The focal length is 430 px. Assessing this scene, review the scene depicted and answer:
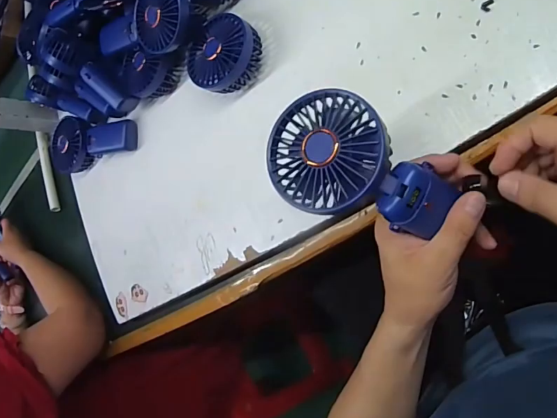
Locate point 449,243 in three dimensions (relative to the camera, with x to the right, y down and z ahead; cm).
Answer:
(11.6, 2.6, 27.9)

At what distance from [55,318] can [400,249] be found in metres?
0.55

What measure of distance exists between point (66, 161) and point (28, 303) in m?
0.43

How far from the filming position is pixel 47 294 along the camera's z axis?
0.69m

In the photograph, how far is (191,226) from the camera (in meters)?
0.53

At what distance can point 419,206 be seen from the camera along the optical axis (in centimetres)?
27.3

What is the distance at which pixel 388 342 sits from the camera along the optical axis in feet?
1.10

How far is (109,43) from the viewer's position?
52.0 cm

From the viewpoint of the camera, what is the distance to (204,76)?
0.46 m

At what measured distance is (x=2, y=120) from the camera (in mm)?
620

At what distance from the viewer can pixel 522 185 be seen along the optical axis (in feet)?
0.81

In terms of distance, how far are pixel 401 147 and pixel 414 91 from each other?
5.4cm

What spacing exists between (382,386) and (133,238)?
397 mm

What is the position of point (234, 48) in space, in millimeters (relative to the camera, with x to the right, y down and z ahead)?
(-50, -168, 434)

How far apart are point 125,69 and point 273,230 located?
0.960 ft

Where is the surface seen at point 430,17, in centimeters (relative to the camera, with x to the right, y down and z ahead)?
(14.2, -18.0, 36.1)

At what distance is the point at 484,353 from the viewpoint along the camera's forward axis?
0.43 metres

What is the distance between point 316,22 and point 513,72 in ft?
0.69
